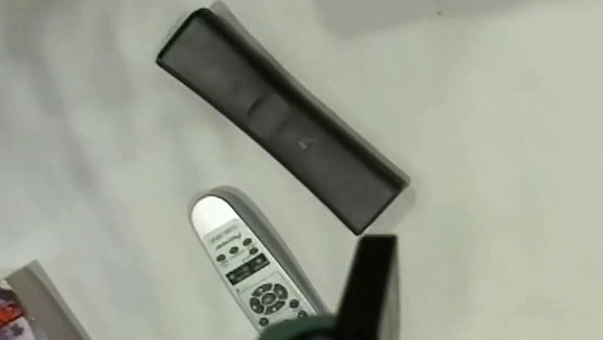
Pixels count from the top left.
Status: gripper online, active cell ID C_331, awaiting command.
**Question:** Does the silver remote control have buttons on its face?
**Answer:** Yes, it does.

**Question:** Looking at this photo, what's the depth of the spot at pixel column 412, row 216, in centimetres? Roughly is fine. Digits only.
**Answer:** 61

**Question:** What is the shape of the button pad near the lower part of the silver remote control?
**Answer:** The button pad is circular.

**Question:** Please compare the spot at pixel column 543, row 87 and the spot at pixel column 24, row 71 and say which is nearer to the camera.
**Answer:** spot at pixel column 543, row 87

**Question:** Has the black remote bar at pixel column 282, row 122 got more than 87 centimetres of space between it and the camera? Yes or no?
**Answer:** no

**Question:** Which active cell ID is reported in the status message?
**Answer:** The reported active cell ID is C_331.

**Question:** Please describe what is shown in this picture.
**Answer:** The picture shows a long black object resembling a remote control and a silver remote control with dark buttons on a pale surface, with a partly visible item at the left edge and a dark gripper part at the bottom.

